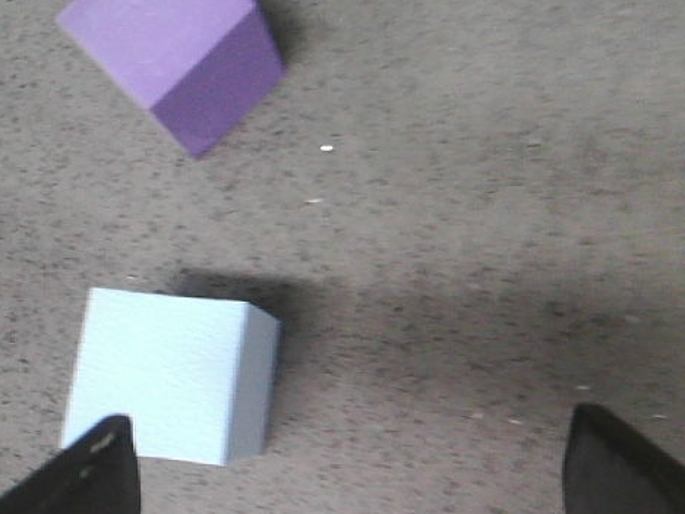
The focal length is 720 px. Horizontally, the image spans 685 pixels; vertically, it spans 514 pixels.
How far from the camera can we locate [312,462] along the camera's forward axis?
0.308 metres

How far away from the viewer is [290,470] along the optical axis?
0.308 m

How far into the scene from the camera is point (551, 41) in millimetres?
338

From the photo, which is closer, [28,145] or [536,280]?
[536,280]

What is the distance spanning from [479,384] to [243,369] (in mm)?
110

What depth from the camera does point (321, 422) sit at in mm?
311

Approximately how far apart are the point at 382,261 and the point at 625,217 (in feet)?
0.355

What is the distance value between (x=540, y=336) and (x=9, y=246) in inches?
9.75

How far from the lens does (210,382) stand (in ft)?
0.784

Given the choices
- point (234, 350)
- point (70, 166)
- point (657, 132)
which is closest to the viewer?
point (234, 350)

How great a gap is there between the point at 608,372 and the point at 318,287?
0.129m

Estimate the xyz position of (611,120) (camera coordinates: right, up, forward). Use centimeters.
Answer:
(12.1, 6.1, 32.7)

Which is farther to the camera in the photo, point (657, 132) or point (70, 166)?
point (70, 166)

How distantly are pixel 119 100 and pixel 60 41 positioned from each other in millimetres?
45

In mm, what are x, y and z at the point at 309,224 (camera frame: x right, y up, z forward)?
(-15, 15, 331)

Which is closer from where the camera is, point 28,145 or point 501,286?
point 501,286

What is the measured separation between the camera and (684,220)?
0.314 metres

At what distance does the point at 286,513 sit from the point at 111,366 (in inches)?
4.22

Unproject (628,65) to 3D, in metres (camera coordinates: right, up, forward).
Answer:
(0.131, 0.087, 0.331)

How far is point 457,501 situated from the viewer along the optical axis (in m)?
0.298

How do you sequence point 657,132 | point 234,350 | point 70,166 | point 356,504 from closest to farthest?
point 234,350, point 356,504, point 657,132, point 70,166

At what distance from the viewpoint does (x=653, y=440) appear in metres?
0.296

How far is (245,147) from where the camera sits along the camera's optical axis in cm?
34.3
